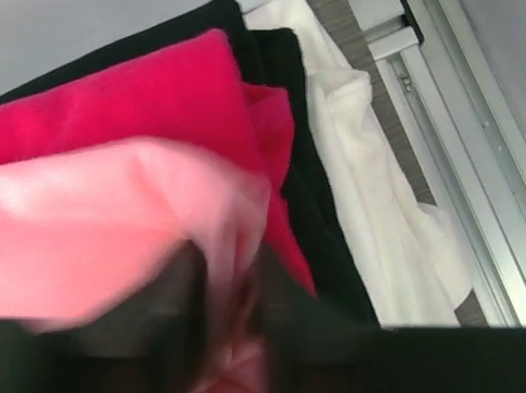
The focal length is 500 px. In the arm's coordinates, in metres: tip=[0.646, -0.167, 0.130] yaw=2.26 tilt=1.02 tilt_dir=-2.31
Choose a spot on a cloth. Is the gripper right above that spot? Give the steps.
Cloth: pixel (410, 255)
Going straight down, the gripper lands at: (224, 254)
Gap right in the picture ≈ 0.062 m
Gap up in the picture ≈ 0.001 m
Picture right, in the arm's axes = (cos(yaw), sin(yaw)) = (cos(2.26), sin(2.26)) = (-0.636, 0.772)
Picture up, in the arm's axes = (-sin(yaw), cos(yaw)) = (-0.772, -0.636)
Move = gap right * picture right + gap up * picture up = 0.062 * (-0.636, 0.772) + 0.001 * (-0.772, -0.636) = (-0.040, 0.047) m
Target = tip + move = (0.646, -0.167) + (-0.040, 0.047) = (0.606, -0.120) m
Distance to move = sqrt((-0.040)^2 + 0.047^2) = 0.062 m
Lined up (within 0.02 m)? 0.062 >= 0.02, so no
